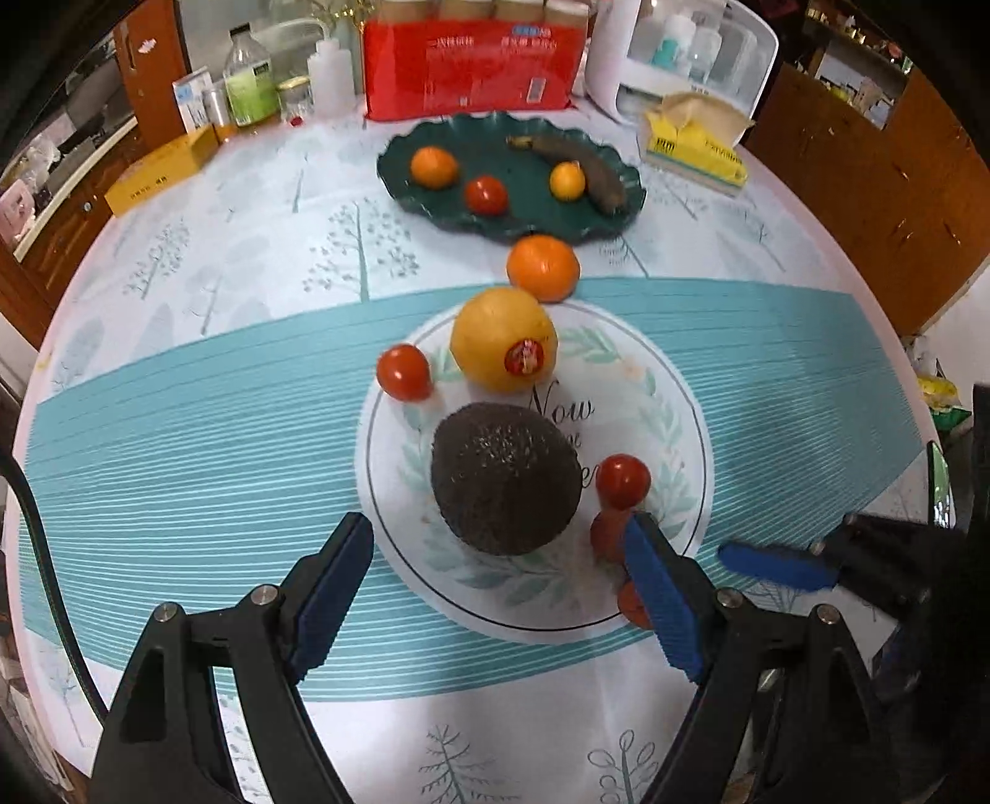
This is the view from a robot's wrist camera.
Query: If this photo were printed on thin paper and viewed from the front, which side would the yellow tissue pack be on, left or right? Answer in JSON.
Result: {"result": "right"}
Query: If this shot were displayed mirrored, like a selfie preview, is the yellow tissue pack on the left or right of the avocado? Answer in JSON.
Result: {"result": "left"}
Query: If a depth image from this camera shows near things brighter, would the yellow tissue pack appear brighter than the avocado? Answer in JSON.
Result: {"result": "no"}
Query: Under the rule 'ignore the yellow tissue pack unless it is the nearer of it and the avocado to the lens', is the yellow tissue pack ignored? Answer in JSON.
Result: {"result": "yes"}
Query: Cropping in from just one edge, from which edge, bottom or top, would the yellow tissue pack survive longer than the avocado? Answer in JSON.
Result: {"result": "bottom"}
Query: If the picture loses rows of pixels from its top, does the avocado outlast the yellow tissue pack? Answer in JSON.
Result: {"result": "yes"}
